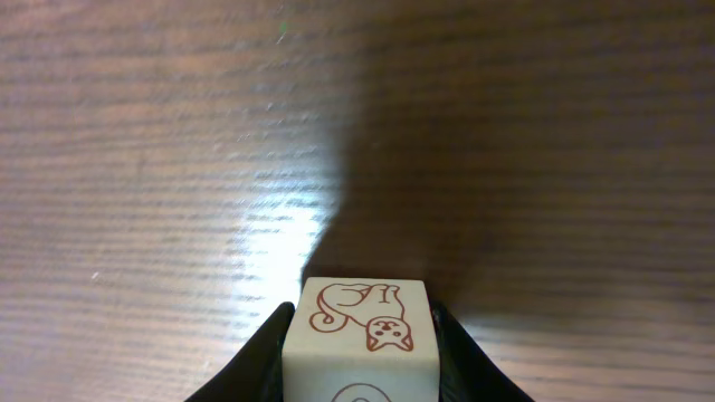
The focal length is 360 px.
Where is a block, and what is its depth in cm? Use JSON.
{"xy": [361, 356], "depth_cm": 7.0}
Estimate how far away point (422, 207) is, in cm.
8.7
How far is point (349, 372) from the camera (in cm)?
7.0
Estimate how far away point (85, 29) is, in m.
0.087
